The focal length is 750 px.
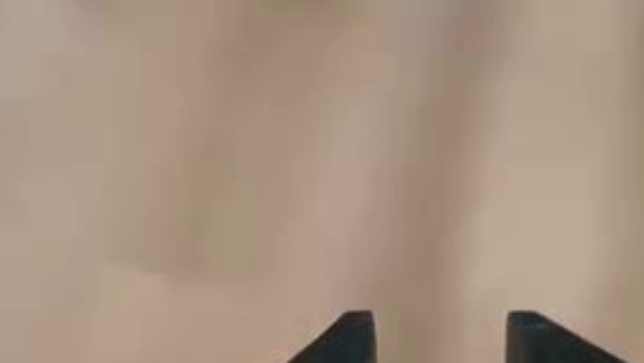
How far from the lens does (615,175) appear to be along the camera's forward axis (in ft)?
0.582

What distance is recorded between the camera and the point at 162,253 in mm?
196

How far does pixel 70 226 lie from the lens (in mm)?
206

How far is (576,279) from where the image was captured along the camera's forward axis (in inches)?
6.69

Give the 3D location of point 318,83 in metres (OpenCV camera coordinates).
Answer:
(-0.001, -0.026, 0.206)

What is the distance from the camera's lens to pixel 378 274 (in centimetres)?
18.1

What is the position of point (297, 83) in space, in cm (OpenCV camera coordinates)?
(-0.6, -2.6, 20.7)

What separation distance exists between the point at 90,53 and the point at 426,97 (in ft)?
0.331

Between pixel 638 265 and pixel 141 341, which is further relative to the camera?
pixel 141 341

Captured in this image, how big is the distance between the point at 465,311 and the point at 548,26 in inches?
3.13

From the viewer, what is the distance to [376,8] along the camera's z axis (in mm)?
211

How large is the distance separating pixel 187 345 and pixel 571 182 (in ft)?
0.334

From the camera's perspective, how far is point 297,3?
0.218 m

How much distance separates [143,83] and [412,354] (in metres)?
0.109

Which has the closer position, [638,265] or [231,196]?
[638,265]

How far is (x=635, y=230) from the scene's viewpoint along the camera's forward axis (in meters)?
0.171

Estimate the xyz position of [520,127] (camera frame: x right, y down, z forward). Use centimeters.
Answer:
(5.0, -1.3, 18.8)

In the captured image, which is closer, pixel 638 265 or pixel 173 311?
pixel 638 265

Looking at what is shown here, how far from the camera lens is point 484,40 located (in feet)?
0.656

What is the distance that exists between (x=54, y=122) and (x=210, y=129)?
48 millimetres

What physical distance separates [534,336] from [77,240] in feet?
0.469
